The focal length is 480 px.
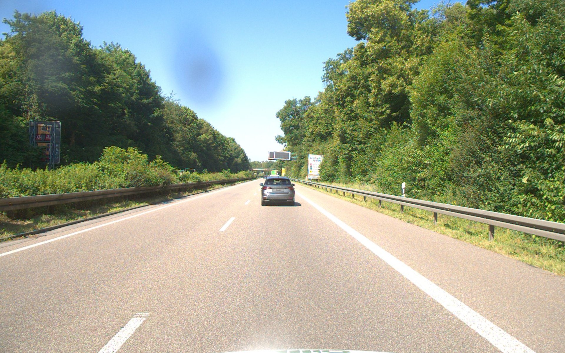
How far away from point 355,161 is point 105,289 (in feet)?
127

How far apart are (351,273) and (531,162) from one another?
922 centimetres

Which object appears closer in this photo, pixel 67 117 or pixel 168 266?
pixel 168 266

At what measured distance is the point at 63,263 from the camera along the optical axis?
26.6 feet

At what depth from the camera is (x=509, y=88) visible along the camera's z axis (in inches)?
595

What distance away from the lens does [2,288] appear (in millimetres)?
6346

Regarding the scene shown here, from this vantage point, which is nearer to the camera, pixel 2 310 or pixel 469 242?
pixel 2 310

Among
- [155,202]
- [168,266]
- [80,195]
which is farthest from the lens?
[155,202]

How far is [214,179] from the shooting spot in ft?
186

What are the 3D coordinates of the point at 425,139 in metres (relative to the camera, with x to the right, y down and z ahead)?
(7.51, -1.78, 25.81)

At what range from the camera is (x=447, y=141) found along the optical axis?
2109 centimetres

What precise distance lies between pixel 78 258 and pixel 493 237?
9184 millimetres

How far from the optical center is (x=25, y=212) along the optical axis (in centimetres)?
1302

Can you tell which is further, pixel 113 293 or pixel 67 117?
pixel 67 117

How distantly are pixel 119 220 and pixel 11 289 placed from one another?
31.5 ft

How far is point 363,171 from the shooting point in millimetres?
42813

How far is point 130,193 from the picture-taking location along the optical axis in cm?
2217

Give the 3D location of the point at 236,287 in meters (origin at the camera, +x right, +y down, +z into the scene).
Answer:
(-0.72, 1.53, 6.70)

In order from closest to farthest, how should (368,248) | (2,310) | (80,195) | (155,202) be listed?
(2,310), (368,248), (80,195), (155,202)

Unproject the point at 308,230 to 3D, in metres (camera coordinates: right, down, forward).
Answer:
(0.61, 1.56, 13.77)

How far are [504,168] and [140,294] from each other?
515 inches

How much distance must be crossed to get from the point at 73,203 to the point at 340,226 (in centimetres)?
929

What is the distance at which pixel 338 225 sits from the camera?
1525 centimetres
